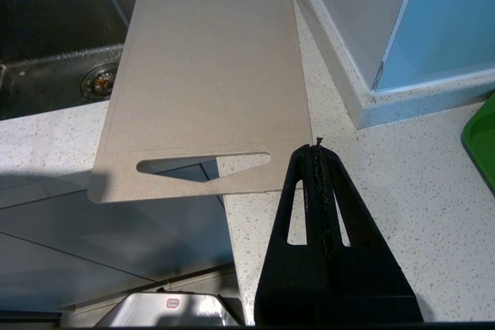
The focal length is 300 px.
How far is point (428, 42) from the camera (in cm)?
28.1
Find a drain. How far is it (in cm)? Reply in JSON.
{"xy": [98, 81], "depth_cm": 68.5}
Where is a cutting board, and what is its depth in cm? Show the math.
Position in the image: (208, 101)
Edge pixels: (110, 100), (306, 100)
Apparent size = 306 − 110 = 196 px
True size ≈ 25.4 cm
Depth = focal length × true size / apparent size = 300 × 25.4 / 196 = 38.9 cm
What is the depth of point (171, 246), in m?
0.69
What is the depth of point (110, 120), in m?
0.37
